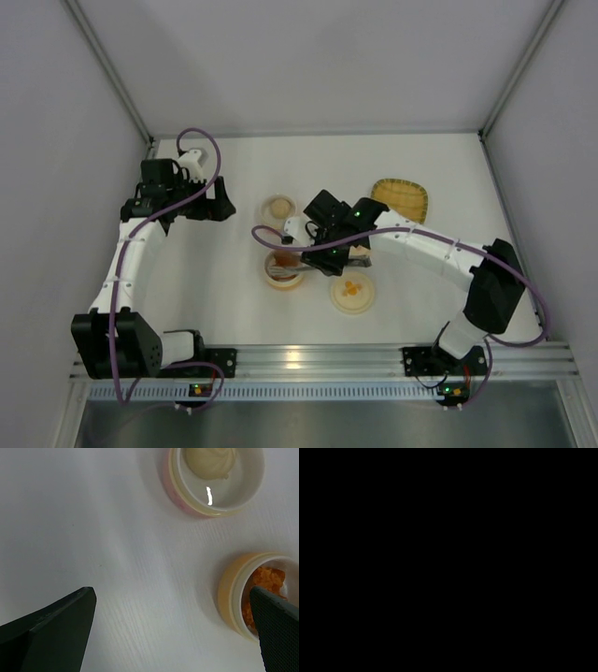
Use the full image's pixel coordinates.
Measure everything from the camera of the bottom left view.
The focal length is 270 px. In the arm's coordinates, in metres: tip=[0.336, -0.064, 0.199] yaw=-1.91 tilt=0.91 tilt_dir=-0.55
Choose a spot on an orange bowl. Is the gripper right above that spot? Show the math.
Orange bowl: at (228, 592)
Spot straight below the gripper: (132, 576)
Error right in the image ≈ 0.112 m
Error up in the image ≈ -0.020 m
Image right, in the arm's axes = (cos(yaw), sin(yaw)) = (cos(-1.91), sin(-1.91)) = (-0.333, -0.943)
Image up, in the arm's axes = (-sin(yaw), cos(yaw)) = (0.943, -0.333)
Move = error right × image right + error up × image up = 0.112 × (-0.333, -0.943) + (-0.020) × (0.943, -0.333) = (-0.056, -0.099) m
Goal = tip + move = (0.336, -0.064) + (-0.056, -0.099) = (0.280, -0.163) m
Distance to move = √((-0.056)² + (-0.099)²) = 0.114 m
Lined up (within 0.02 m)? 0.114 ≥ 0.02, so no
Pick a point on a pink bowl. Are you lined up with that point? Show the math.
Pink bowl: at (251, 469)
Spot straight below the gripper: (132, 576)
Error right in the image ≈ 0.139 m
Error up in the image ≈ 0.130 m
Image right, in the arm's axes = (cos(yaw), sin(yaw)) = (cos(-1.91), sin(-1.91)) = (-0.333, -0.943)
Image up, in the arm's axes = (-sin(yaw), cos(yaw)) = (0.943, -0.333)
Move = error right × image right + error up × image up = 0.139 × (-0.333, -0.943) + 0.130 × (0.943, -0.333) = (0.076, -0.174) m
Goal = tip + move = (0.336, -0.064) + (0.076, -0.174) = (0.412, -0.238) m
Distance to move = √(0.076² + (-0.174)²) = 0.190 m
Lined up (within 0.02 m)? 0.190 ≥ 0.02, so no
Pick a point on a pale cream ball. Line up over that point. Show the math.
Pale cream ball: at (209, 451)
Spot straight below the gripper: (132, 576)
Error right in the image ≈ 0.079 m
Error up in the image ≈ 0.138 m
Image right, in the arm's axes = (cos(yaw), sin(yaw)) = (cos(-1.91), sin(-1.91)) = (-0.333, -0.943)
Image up, in the arm's axes = (-sin(yaw), cos(yaw)) = (0.943, -0.333)
Move = error right × image right + error up × image up = 0.079 × (-0.333, -0.943) + 0.138 × (0.943, -0.333) = (0.104, -0.120) m
Goal = tip + move = (0.336, -0.064) + (0.104, -0.120) = (0.440, -0.184) m
Distance to move = √(0.104² + (-0.120)²) = 0.159 m
Lined up before moving (within 0.02 m)? 0.159 ≥ 0.02, so no
